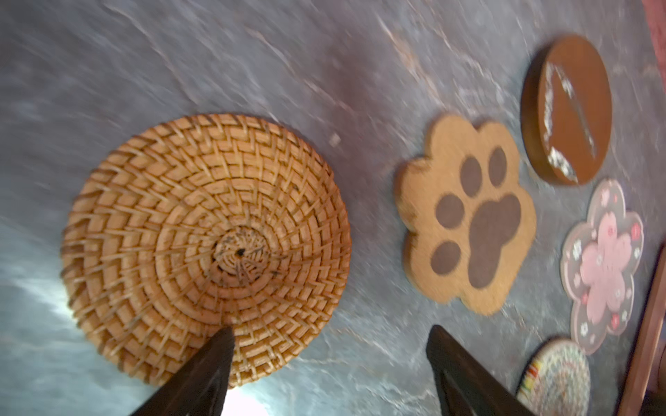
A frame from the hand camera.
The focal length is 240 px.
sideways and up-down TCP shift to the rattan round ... 0.048 metres left; 0.033 metres up
